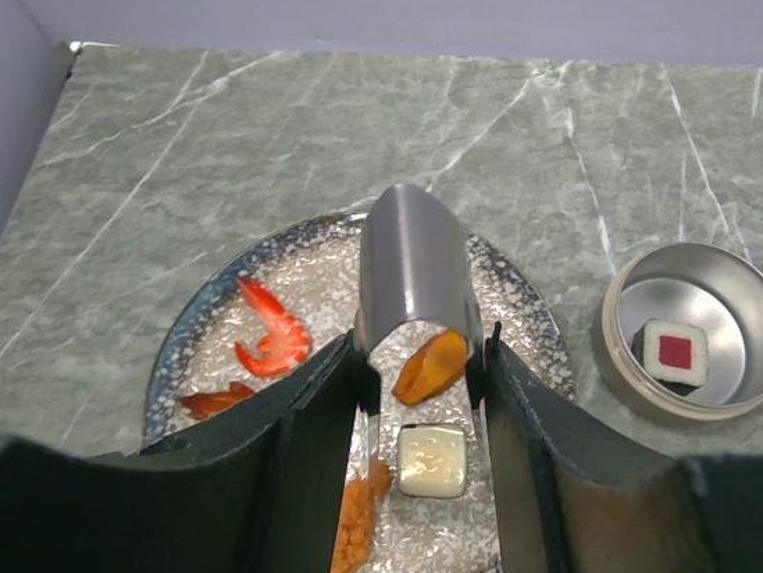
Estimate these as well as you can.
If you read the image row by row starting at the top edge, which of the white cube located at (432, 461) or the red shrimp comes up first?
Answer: the red shrimp
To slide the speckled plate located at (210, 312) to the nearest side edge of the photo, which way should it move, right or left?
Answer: left
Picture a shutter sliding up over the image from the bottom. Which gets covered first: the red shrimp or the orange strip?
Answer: the orange strip
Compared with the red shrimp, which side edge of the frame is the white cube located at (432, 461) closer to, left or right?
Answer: right
